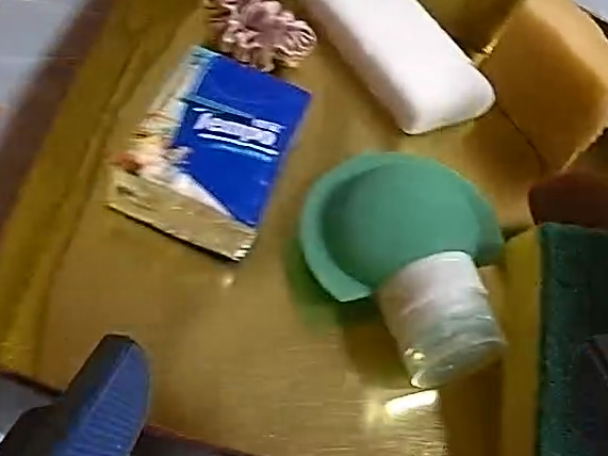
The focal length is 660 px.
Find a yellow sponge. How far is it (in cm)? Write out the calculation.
Pixel: (558, 75)
Edge pixels: (498, 31), (598, 138)
Apparent size = sqrt((598 - 498)^2 + (138 - 31)^2) = 146 px
Real size ≈ 7.5 cm
Distance from the camera = focal length * real size / apparent size = 660 * 7.5 / 146 = 33.9 cm
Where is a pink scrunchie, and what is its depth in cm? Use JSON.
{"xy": [261, 14], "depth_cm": 29.2}
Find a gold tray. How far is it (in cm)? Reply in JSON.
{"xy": [268, 377], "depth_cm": 20.5}
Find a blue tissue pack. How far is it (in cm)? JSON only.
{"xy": [225, 151], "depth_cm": 22.2}
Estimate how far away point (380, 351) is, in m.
0.226
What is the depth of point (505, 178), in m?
0.312
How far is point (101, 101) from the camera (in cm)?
23.3
